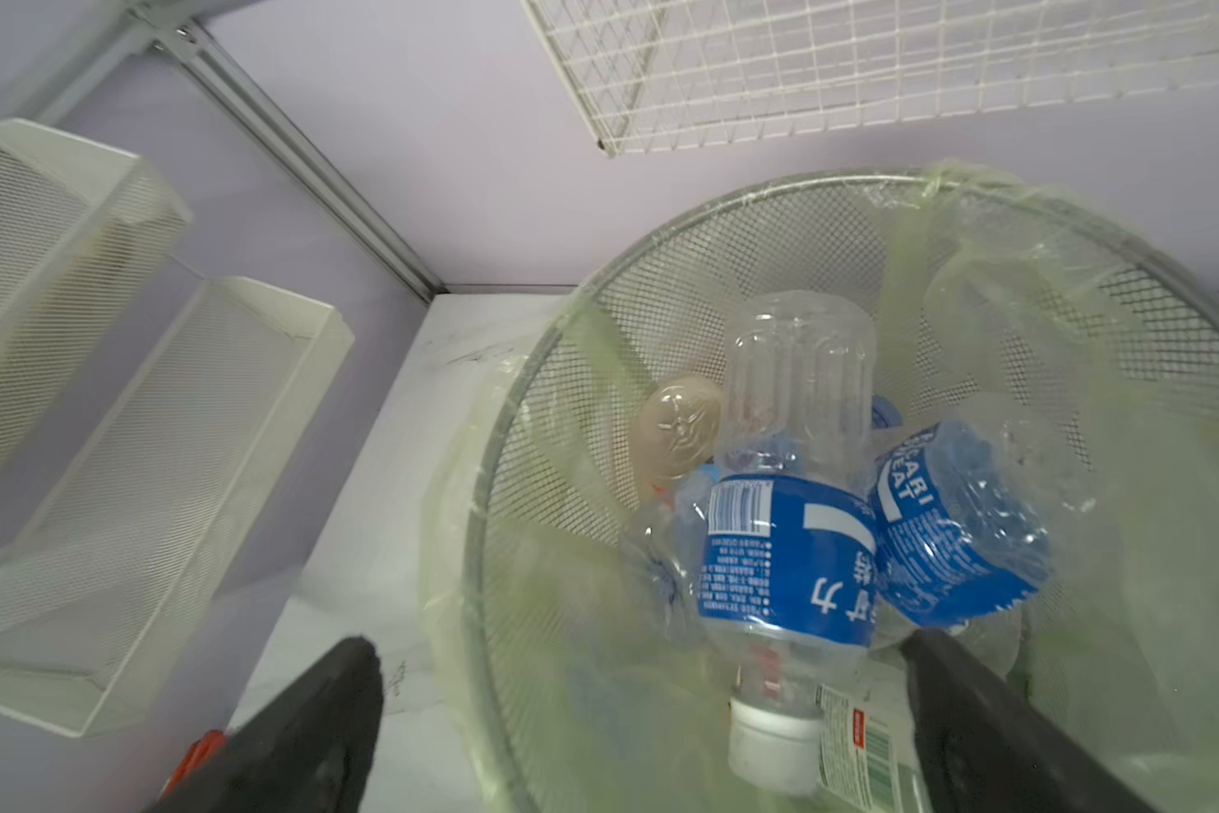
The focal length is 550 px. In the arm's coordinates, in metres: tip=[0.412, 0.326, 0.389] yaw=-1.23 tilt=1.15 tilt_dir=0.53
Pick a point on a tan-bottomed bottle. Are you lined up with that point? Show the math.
Tan-bottomed bottle: at (680, 435)
Going straight down, the gripper lands at: (755, 716)
Error right in the image ≈ -0.038 m
Error up in the image ≈ 0.130 m
Image right, in the arm's axes = (cos(yaw), sin(yaw)) = (cos(-1.23), sin(-1.23)) = (0.334, -0.942)
Image up, in the arm's axes = (-sin(yaw), cos(yaw)) = (0.942, 0.334)
Move = error right × image right + error up × image up = -0.038 × (0.334, -0.942) + 0.130 × (0.942, 0.334) = (0.110, 0.079) m
Goal = tip + move = (0.412, 0.326) + (0.110, 0.079) = (0.522, 0.405) m
Distance to move = √(0.110² + 0.079²) = 0.135 m
Lined up (within 0.02 m)? 0.135 ≥ 0.02, so no
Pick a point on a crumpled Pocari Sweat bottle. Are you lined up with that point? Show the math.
Crumpled Pocari Sweat bottle: at (958, 533)
Going straight down, the gripper lands at: (755, 716)
Error right in the image ≈ 0.074 m
Error up in the image ≈ 0.049 m
Image right, in the arm's axes = (cos(yaw), sin(yaw)) = (cos(-1.23), sin(-1.23)) = (0.334, -0.942)
Image up, in the arm's axes = (-sin(yaw), cos(yaw)) = (0.942, 0.334)
Move = error right × image right + error up × image up = 0.074 × (0.334, -0.942) + 0.049 × (0.942, 0.334) = (0.071, -0.053) m
Goal = tip + move = (0.412, 0.326) + (0.071, -0.053) = (0.483, 0.273) m
Distance to move = √(0.071² + (-0.053)²) = 0.089 m
Lined up (within 0.02 m)? 0.089 ≥ 0.02, so no
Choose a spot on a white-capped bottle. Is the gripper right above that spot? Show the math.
White-capped bottle: at (787, 558)
Going straight down, the gripper lands at: (755, 716)
Error right in the image ≈ 0.018 m
Error up in the image ≈ 0.039 m
Image right, in the arm's axes = (cos(yaw), sin(yaw)) = (cos(-1.23), sin(-1.23)) = (0.334, -0.942)
Image up, in the arm's axes = (-sin(yaw), cos(yaw)) = (0.942, 0.334)
Move = error right × image right + error up × image up = 0.018 × (0.334, -0.942) + 0.039 × (0.942, 0.334) = (0.043, -0.004) m
Goal = tip + move = (0.412, 0.326) + (0.043, -0.004) = (0.455, 0.322) m
Distance to move = √(0.043² + (-0.004)²) = 0.043 m
Lined up (within 0.02 m)? 0.043 ≥ 0.02, so no
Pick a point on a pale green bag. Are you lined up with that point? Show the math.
Pale green bag: at (1136, 550)
Going straight down, the gripper lands at: (755, 716)
Error right in the image ≈ 0.122 m
Error up in the image ≈ 0.038 m
Image right, in the arm's axes = (cos(yaw), sin(yaw)) = (cos(-1.23), sin(-1.23)) = (0.334, -0.942)
Image up, in the arm's axes = (-sin(yaw), cos(yaw)) = (0.942, 0.334)
Move = error right × image right + error up × image up = 0.122 × (0.334, -0.942) + 0.038 × (0.942, 0.334) = (0.077, -0.102) m
Goal = tip + move = (0.412, 0.326) + (0.077, -0.102) = (0.489, 0.224) m
Distance to move = √(0.077² + (-0.102)²) = 0.128 m
Lined up (within 0.02 m)? 0.128 ≥ 0.02, so no
